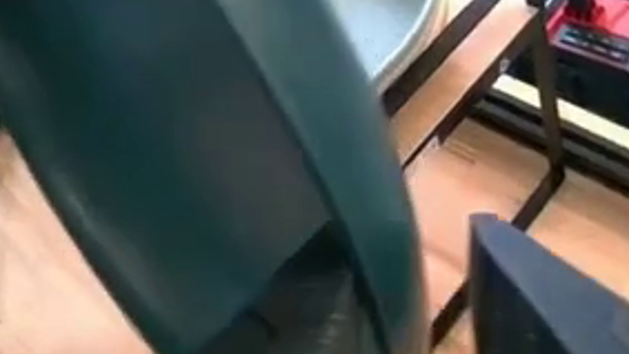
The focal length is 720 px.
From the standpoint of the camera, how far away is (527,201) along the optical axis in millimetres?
443

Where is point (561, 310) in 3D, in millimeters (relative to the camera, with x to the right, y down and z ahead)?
(25, 14, 74)

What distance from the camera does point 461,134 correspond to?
19.31 inches

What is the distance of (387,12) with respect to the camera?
332mm

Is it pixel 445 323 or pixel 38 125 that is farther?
pixel 445 323

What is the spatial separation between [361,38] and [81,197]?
0.498ft

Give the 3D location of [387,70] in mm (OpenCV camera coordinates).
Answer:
(30, -43, 287)

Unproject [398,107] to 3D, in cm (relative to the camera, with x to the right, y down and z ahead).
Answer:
(3.5, -2.8, 29.0)

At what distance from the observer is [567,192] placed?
17.41 inches

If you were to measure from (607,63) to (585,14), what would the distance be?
0.11m

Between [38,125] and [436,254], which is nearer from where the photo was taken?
[38,125]

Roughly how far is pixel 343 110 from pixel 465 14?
229mm

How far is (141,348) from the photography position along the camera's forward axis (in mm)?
472

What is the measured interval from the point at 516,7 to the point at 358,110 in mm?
264

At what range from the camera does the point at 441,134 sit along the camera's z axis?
0.32 metres

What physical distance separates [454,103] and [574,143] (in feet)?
0.55

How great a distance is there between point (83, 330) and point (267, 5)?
0.45 meters

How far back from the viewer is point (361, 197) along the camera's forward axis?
9.2 cm

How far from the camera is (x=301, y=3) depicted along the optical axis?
0.09m

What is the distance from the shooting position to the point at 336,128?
9.0 centimetres
